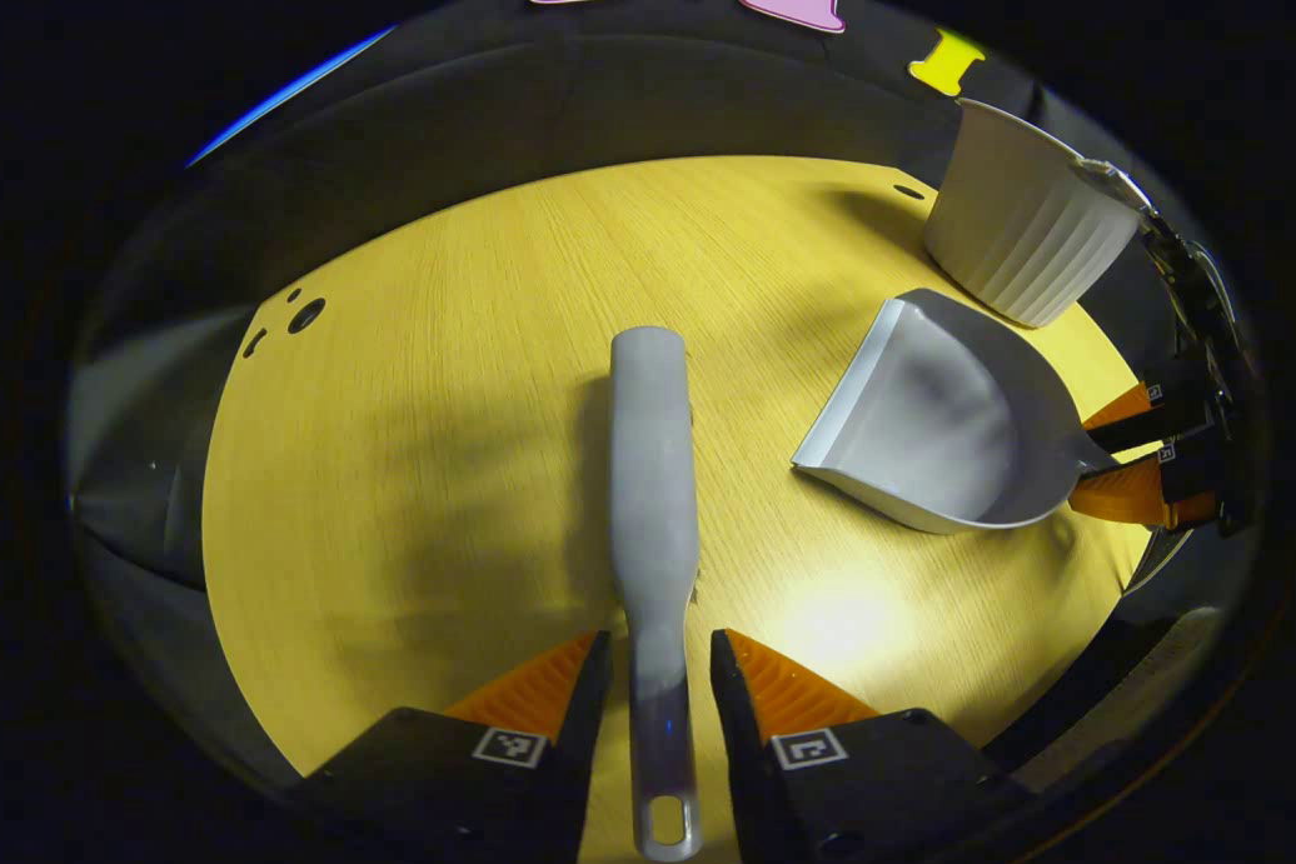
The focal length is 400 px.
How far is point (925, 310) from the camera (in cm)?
24.6
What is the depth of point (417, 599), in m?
0.164
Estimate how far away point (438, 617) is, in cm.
16.0
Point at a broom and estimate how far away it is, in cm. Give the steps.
Pixel: (652, 482)
Opposite edges: (620, 594), (693, 594)
Apparent span = 693 - 620 = 73 px
True span ≈ 2.6 cm
Depth = focal length · true span / apparent span = 400 · 2.6 / 73 = 14.2 cm
